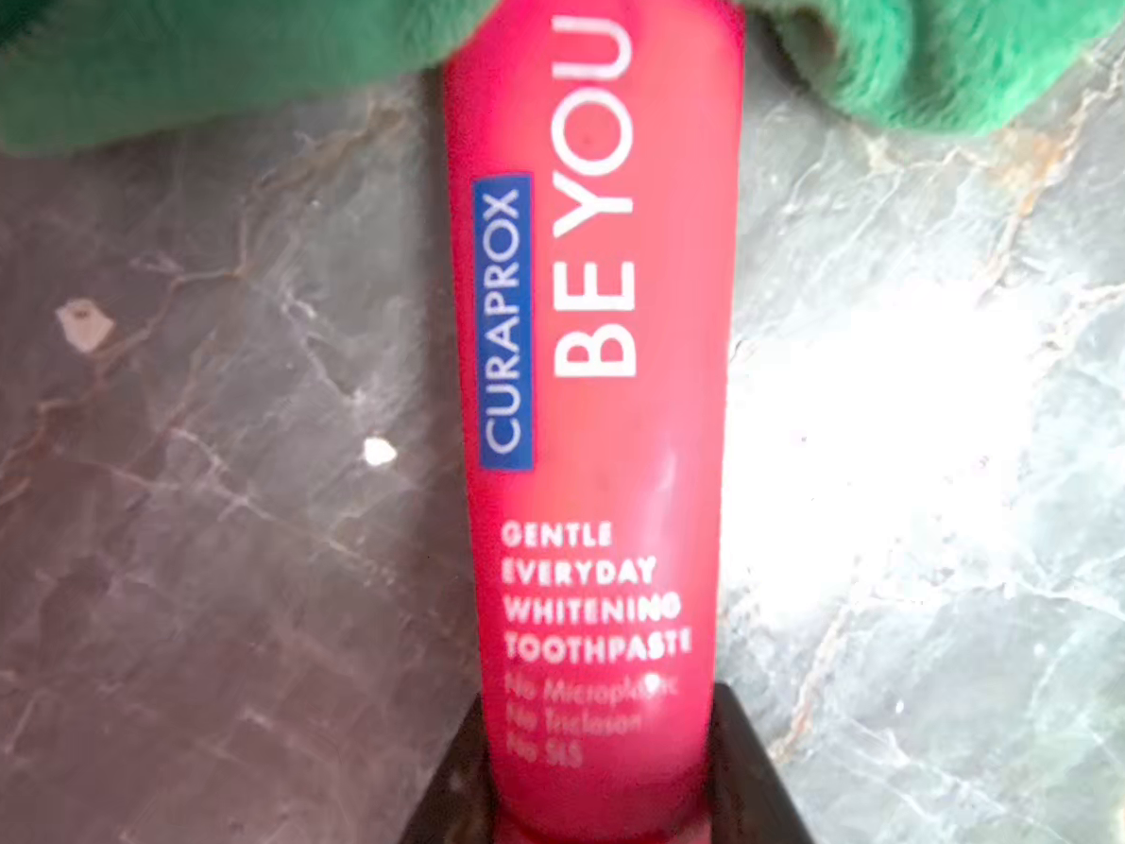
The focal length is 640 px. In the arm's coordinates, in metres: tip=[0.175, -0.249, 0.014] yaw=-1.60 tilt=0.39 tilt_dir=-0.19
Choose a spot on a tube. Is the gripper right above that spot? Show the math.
Tube: pixel (589, 386)
Where the gripper would land: (604, 717)
Gap right in the image ≈ -0.003 m
Gap up in the image ≈ 0.049 m
Image right, in the arm's axes = (cos(yaw), sin(yaw)) = (cos(-1.60), sin(-1.60)) = (-0.029, -1.000)
Image up, in the arm's axes = (-sin(yaw), cos(yaw)) = (1.000, -0.029)
Move = gap right × image right + gap up × image up = -0.003 × (-0.029, -1.000) + 0.049 × (1.000, -0.029) = (0.049, 0.002) m
New position = tip + move = (0.175, -0.249) + (0.049, 0.002) = (0.224, -0.247) m
Distance to move = √(0.049² + 0.002²) = 0.049 m
Lined up (within 0.02 m)? 0.049 ≥ 0.02, so no
